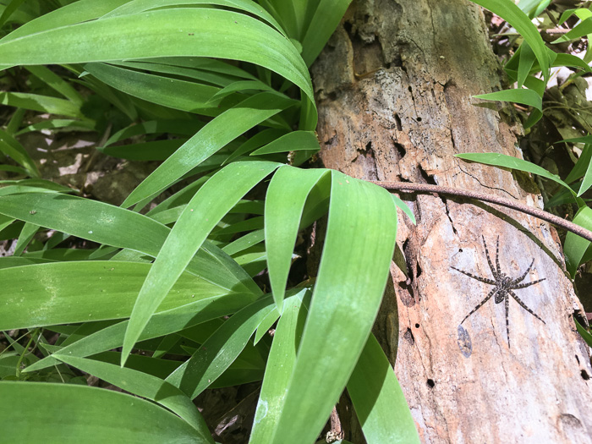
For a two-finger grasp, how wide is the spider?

6.3 cm, roughly.

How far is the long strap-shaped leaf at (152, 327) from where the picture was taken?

Close to 35.3 cm.

